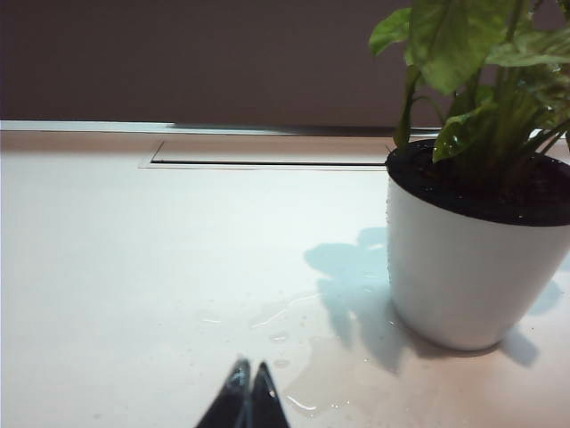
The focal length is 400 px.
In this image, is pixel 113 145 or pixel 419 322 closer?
pixel 419 322

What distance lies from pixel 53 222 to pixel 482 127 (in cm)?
42.9

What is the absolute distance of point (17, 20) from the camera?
615 mm

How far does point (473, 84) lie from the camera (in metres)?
0.25

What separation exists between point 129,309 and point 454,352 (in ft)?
0.84

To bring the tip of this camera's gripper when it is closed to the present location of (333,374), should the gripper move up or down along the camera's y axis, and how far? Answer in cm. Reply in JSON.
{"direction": "down", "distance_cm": 7.3}

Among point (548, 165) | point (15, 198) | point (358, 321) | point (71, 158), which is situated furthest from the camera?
point (71, 158)

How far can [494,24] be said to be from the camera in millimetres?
168

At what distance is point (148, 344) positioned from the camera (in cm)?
29.9

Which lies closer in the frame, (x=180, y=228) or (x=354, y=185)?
(x=180, y=228)

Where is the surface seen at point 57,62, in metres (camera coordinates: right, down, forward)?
(-0.377, -0.244, 0.651)

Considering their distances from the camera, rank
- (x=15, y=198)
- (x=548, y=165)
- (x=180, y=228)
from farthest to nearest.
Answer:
(x=15, y=198) → (x=180, y=228) → (x=548, y=165)

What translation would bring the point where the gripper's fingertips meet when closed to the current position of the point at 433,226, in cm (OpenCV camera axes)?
(9.5, -3.1, 15.2)

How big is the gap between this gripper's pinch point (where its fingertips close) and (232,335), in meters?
0.22

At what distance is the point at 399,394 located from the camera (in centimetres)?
27.0

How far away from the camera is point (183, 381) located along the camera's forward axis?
0.27 metres

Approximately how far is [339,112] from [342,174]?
0.17 metres

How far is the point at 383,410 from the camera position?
0.851 feet

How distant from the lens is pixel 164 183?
1.767ft

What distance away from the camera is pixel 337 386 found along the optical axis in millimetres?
273

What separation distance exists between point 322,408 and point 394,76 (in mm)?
566

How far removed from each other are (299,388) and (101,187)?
15.15 inches

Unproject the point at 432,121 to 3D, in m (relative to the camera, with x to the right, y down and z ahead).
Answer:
(0.249, -0.166, 0.722)

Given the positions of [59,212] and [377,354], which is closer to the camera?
[377,354]

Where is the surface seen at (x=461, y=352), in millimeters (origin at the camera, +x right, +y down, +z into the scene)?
(126, 102, 303)

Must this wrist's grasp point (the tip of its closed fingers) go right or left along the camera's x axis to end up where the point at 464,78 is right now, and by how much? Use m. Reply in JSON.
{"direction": "right", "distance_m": 0.087}

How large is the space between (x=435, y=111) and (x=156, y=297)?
55.2 cm
